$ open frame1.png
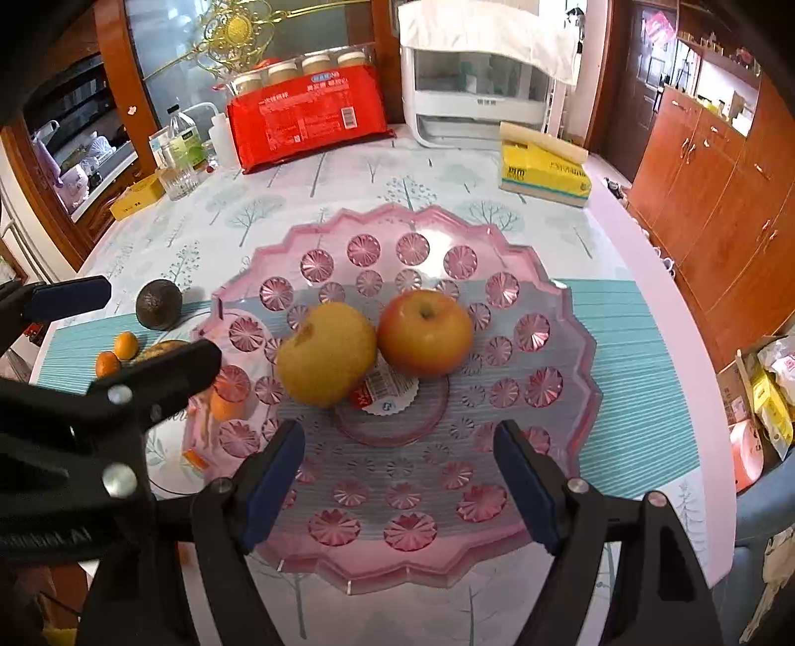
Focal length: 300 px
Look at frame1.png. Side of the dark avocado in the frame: left.
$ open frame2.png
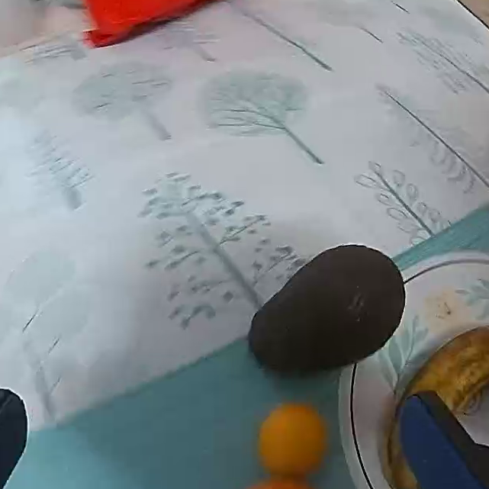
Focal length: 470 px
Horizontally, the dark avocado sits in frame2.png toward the right.
